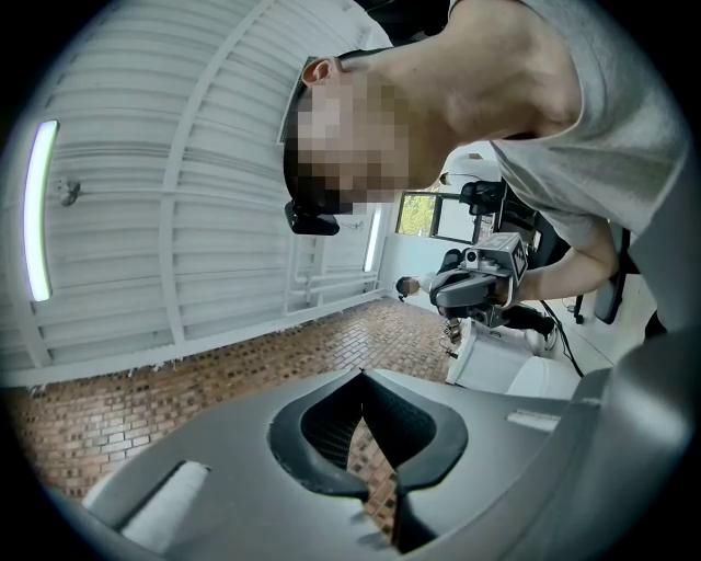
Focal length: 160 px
In camera coordinates, pixel 273,178 has a depth of 5 feet.
In camera coordinates, pixel 205,351 has a depth of 4 feet.
In camera coordinates, pixel 478,231 has a depth of 7 feet.
In camera coordinates, pixel 349,242 has a depth of 9 feet.
In camera coordinates, pixel 253,151 has a depth of 4 feet.
In camera coordinates, pixel 429,323 has a depth of 8 feet.
